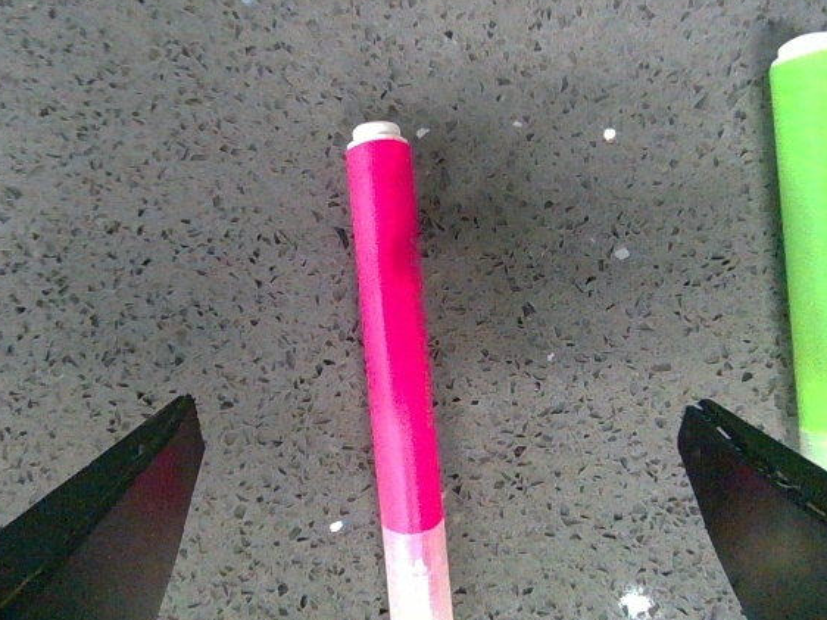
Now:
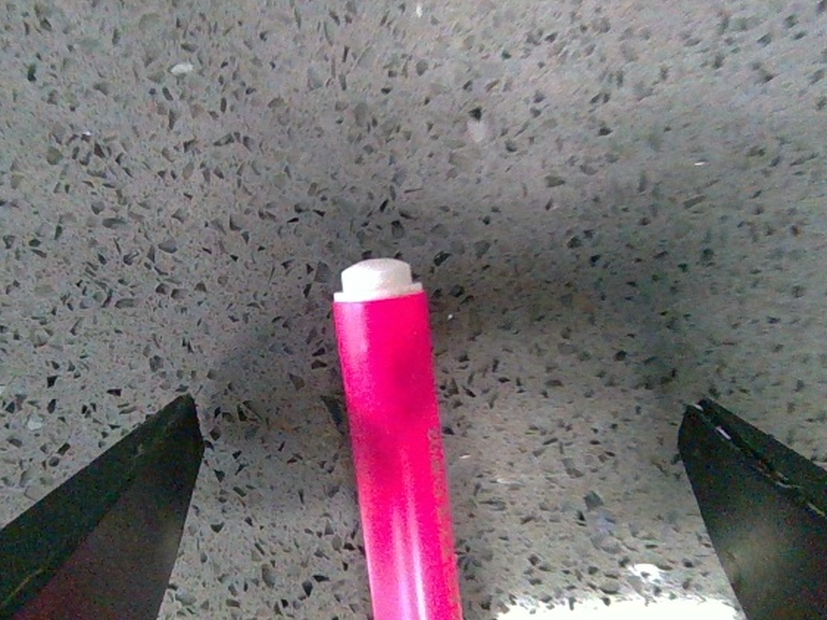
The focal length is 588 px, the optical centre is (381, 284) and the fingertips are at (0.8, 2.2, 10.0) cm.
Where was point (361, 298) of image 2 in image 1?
[367, 141]
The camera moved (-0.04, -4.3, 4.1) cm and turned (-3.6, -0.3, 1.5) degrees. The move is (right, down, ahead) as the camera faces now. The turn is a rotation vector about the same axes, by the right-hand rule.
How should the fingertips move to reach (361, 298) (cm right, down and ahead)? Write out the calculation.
In image 1: (367, 141)
Lens distortion: small
Corrected for the turn = (367, 141) rotated by (3.6, 0.3, -1.5) degrees = (366, 102)
Disparity in y = 102 - 298 = -196 px
Pixels from centre = 102 - 284 = -182 px
Depth = (focal length * move down - pixels from centre * move ahead) / disparity = (588 * (-4.3) - (-182) * 4.1) / (-196) = (-2528.4 - (-746.2)) / (-196) = -1782.2 / (-196) = 9.1 cm
Right of the camera = (x - centre x) * depth / focal length = (361 - 381) * 9.1 / 588 = -0.3 cm
Down from the camera = (y - centre y) * depth / focal length = (298 - 284) * 9.1 / 588 = 0.2 cm
From the fingertips = (right, down, depth) - fingertips = (-0.3, 0.2, 9.1) - (0.8, 2.2, 10.0) = (-1.1, -2.0, -0.9) cm
Between the fingers? no
